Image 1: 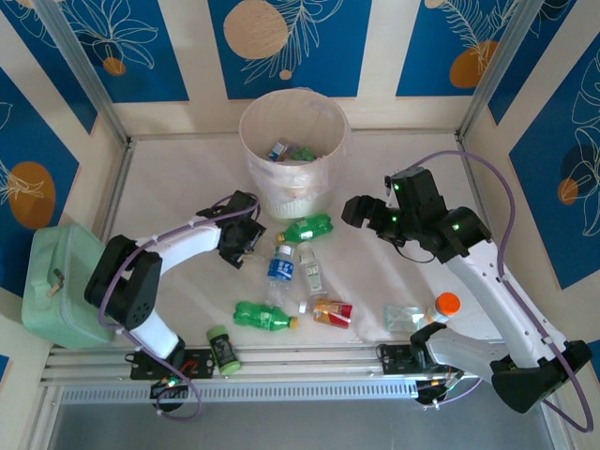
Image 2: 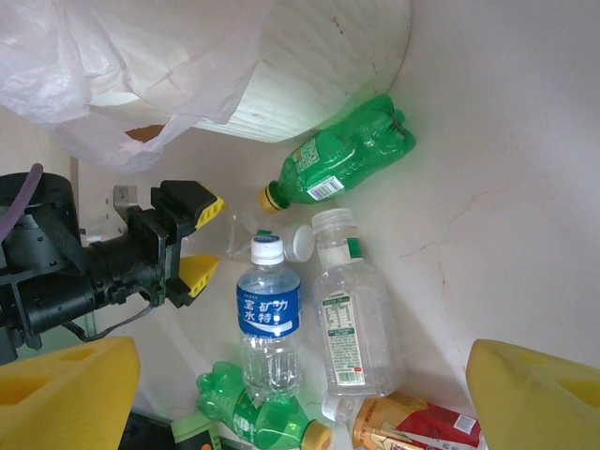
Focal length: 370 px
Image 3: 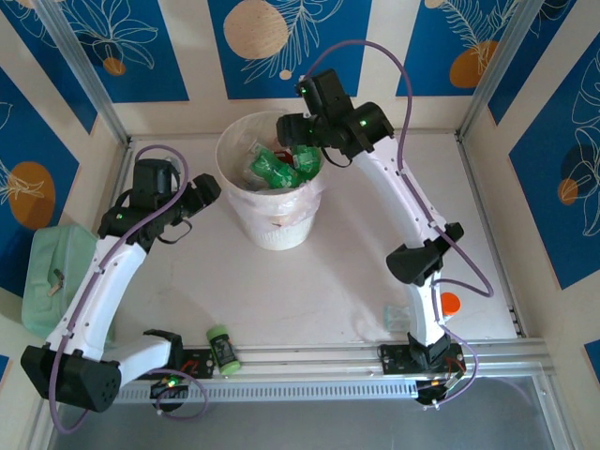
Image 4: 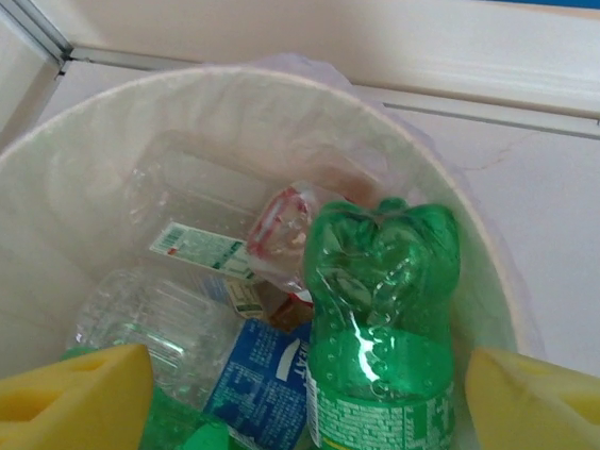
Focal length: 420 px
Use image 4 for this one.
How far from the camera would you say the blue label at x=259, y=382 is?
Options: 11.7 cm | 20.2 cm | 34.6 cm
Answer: 20.2 cm
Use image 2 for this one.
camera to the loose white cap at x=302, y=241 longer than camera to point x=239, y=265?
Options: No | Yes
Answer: No
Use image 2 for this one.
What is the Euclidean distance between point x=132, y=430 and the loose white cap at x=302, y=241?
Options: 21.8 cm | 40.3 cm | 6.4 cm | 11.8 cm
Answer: 40.3 cm
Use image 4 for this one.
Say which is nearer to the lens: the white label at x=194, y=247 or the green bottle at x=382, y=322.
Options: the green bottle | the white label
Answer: the green bottle
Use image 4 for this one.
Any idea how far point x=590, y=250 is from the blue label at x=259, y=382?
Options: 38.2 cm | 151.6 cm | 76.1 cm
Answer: 38.2 cm
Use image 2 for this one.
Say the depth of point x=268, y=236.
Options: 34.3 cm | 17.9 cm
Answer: 34.3 cm
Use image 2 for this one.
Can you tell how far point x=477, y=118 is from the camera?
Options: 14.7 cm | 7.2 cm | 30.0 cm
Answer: 30.0 cm
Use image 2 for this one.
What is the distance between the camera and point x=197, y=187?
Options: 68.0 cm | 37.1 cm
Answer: 37.1 cm
